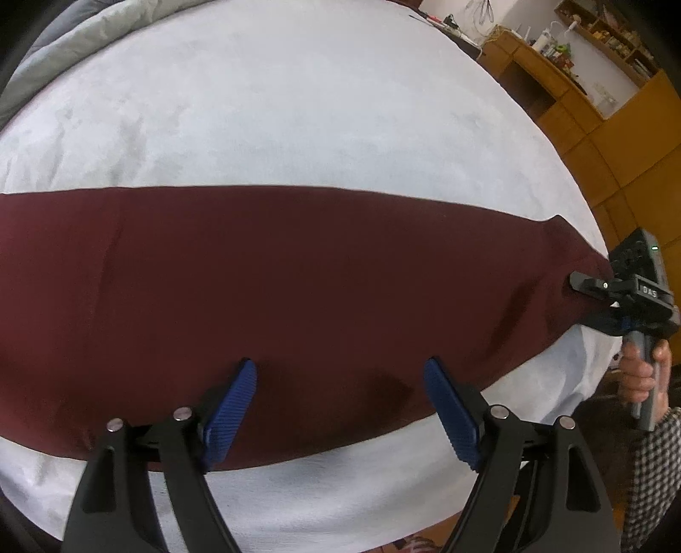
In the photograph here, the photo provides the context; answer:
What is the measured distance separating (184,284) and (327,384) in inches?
3.97

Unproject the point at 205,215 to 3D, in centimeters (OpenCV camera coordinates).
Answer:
(-8.8, -4.8, 15.0)

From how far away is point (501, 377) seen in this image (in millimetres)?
192

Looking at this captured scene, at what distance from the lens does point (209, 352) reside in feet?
0.415

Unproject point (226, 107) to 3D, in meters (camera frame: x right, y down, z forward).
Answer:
(-0.119, -0.189, 0.207)

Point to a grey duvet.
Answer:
(64, 55)

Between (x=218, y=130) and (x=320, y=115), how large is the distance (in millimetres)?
109

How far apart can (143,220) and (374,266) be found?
162mm

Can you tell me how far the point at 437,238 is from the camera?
0.195 metres

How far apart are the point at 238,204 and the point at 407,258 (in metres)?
0.122

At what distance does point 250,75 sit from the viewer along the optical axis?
0.785 feet

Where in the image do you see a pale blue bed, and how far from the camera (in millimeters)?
(273, 119), 215 millimeters

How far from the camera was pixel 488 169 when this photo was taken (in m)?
0.297

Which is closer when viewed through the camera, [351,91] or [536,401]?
[536,401]

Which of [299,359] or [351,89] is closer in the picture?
[299,359]

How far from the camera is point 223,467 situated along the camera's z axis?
113mm

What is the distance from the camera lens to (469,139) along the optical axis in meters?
0.313

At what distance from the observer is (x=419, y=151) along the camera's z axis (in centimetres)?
25.7

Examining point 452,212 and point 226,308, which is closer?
point 226,308
